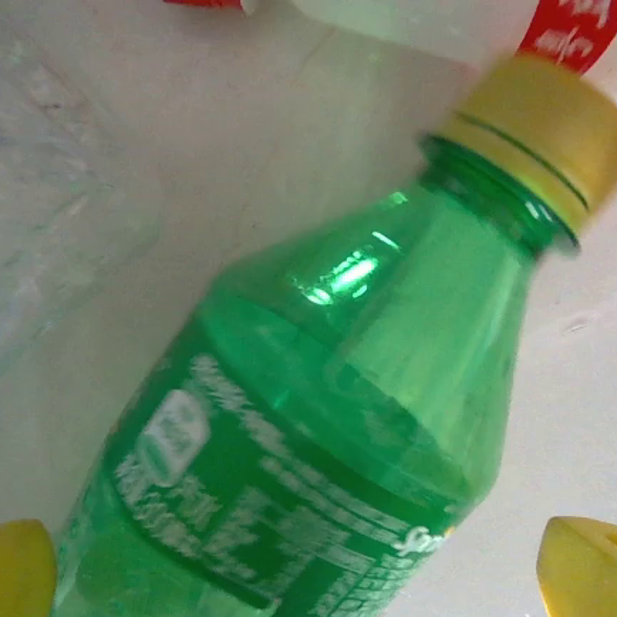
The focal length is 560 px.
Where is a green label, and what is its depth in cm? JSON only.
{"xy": [252, 505], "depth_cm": 7.7}
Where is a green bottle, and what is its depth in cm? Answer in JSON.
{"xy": [309, 440], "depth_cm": 7.5}
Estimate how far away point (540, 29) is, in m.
0.08
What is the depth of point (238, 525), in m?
0.08
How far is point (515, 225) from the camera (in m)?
0.09
